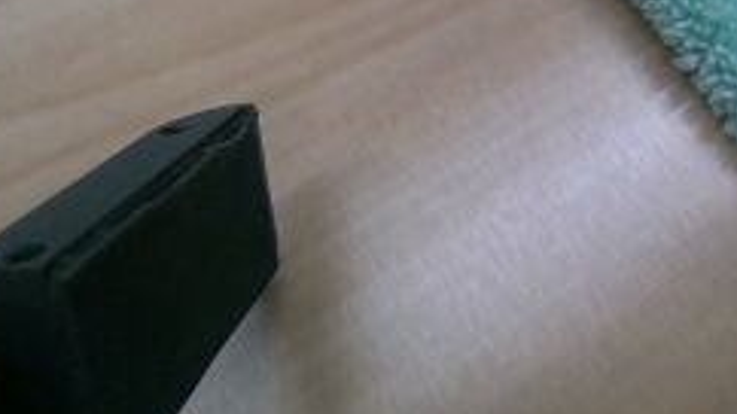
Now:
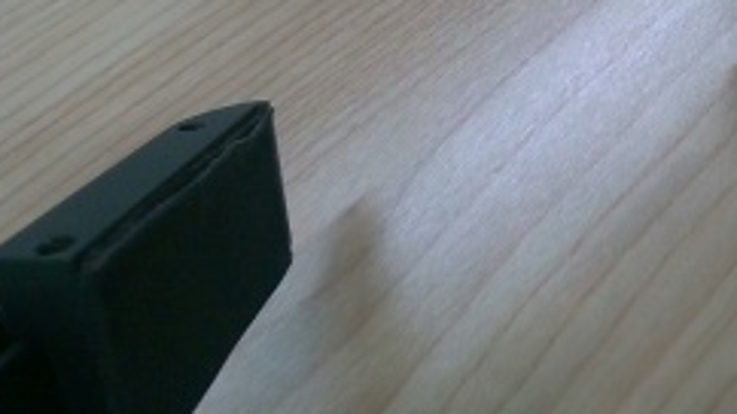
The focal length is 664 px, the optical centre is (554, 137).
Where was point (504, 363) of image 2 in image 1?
out of view
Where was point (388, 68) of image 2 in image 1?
out of view
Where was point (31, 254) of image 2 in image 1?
on the gripper
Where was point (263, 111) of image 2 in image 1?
on the gripper
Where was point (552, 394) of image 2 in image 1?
out of view
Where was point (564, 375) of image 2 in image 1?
out of view
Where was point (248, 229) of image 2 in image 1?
on the gripper
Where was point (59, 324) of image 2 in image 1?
on the gripper
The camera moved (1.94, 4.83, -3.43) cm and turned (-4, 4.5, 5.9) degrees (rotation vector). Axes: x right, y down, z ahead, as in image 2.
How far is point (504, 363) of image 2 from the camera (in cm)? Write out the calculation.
In image 1: out of view, so can't triangulate
Depth by eye ≈ 10.9 cm
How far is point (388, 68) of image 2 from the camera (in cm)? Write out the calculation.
In image 1: out of view, so can't triangulate
Depth by eye ≈ 12.5 cm
